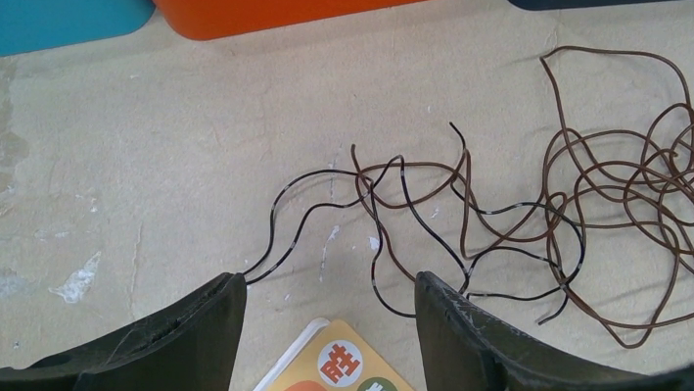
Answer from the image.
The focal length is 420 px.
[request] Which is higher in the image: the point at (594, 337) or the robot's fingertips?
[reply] The robot's fingertips.
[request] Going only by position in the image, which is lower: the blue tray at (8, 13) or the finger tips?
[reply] The finger tips.
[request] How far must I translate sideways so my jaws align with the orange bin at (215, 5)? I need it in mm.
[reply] 61 millimeters left.
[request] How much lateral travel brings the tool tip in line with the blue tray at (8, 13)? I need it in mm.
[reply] 161 millimeters left.
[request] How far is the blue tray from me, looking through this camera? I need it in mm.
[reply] 205 millimeters.
